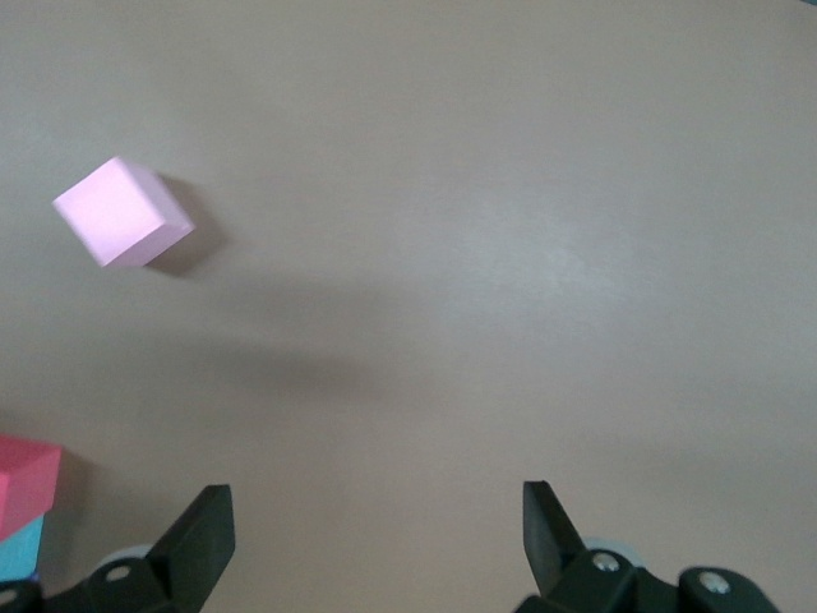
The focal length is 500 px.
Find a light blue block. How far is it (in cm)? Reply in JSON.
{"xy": [21, 548], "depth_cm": 43.3}
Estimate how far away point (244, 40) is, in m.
0.427
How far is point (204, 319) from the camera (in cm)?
44.4
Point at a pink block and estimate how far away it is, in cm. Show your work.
Pixel: (125, 217)
Edge pixels: (93, 173), (153, 257)
Size in the image = √((153 − 93)² + (257 − 173)²) = 103 px
Real size ≈ 7.9 cm
Depth = focal length × real size / size in the image = 500 × 7.9 / 103 = 38.3 cm
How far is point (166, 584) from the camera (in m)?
0.110
